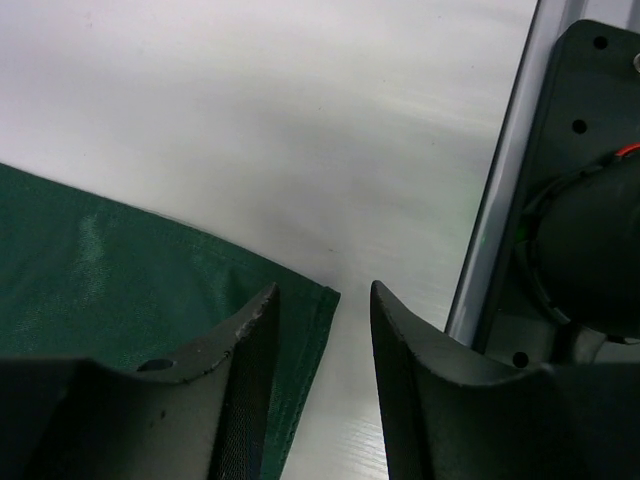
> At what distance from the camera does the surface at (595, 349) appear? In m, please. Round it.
0.15 meters
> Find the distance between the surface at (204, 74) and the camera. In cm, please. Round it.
18 centimeters
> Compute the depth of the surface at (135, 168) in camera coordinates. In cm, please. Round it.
17 centimeters
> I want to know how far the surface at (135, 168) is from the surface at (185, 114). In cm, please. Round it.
3 centimeters
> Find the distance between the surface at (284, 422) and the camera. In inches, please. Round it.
6 inches
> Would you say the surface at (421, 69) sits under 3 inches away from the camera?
no
